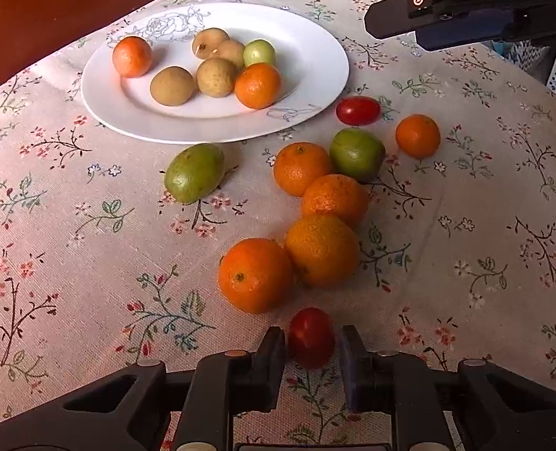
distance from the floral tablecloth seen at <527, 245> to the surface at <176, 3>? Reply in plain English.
That's roughly 38.4 centimetres.
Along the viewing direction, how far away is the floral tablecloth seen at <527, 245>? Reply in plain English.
About 21.4 centimetres from the camera.
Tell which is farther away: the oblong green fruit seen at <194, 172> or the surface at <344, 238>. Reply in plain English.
I'd go with the oblong green fruit seen at <194, 172>.
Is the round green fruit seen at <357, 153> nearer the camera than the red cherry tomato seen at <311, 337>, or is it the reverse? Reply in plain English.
It looks like the red cherry tomato is nearer.
